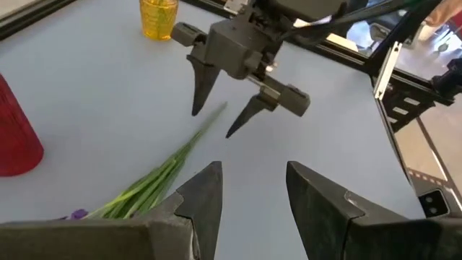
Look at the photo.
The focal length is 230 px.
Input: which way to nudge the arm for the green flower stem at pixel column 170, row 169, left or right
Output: Left.
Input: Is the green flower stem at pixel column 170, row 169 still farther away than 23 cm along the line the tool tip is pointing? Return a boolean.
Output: False
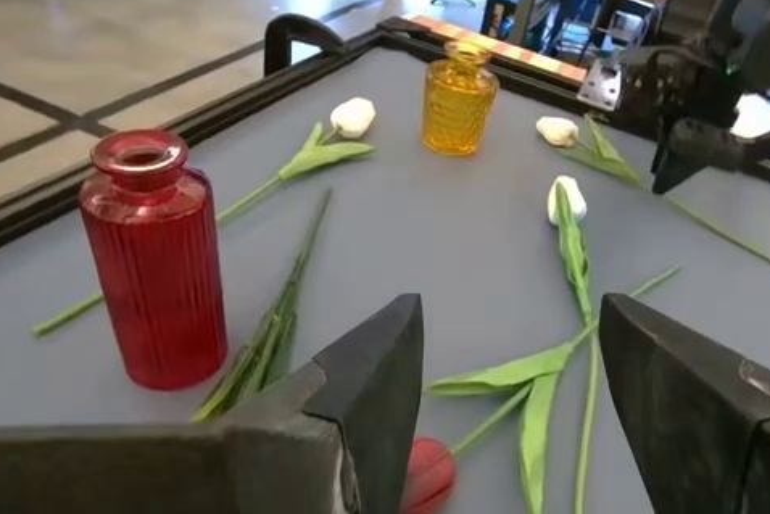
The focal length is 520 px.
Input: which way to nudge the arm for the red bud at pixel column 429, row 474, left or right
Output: Left.
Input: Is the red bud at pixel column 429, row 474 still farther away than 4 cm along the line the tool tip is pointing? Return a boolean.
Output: True
